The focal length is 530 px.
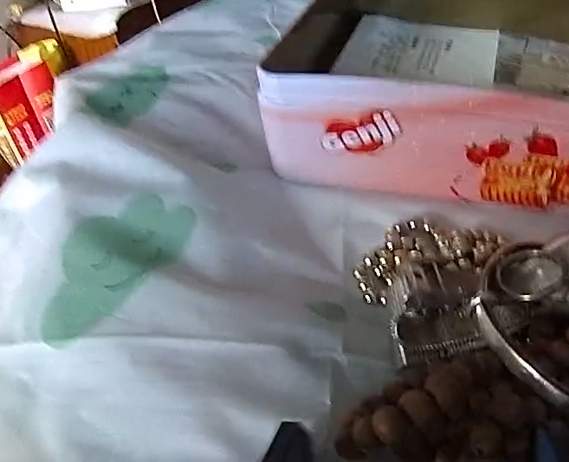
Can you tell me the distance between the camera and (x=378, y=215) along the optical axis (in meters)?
0.191

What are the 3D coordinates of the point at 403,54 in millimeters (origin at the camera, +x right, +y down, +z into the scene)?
(60, -97, 274)

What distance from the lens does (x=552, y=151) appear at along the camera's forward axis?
161 mm

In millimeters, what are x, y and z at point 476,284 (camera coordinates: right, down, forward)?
(52, 14, 136)

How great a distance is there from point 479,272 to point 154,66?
0.221m

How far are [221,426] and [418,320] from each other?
0.060 metres

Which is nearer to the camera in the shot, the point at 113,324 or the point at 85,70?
the point at 113,324

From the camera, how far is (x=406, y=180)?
0.192 meters

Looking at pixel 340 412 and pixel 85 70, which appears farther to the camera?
pixel 85 70

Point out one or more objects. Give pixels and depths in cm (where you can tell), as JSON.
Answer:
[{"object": "table", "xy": [136, 325], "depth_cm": 15.6}, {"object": "pink tin", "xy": [498, 161], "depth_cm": 17.2}, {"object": "wooden bead string", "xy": [455, 429]}]

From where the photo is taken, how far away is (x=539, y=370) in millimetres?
110

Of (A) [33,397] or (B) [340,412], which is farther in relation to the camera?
(A) [33,397]

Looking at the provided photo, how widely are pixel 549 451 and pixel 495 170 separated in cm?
11.1

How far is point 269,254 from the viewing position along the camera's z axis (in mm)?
178

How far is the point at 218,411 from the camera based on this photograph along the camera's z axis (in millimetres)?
133

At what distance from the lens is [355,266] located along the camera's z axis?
0.571ft

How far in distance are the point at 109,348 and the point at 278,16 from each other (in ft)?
0.792

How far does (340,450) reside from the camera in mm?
112
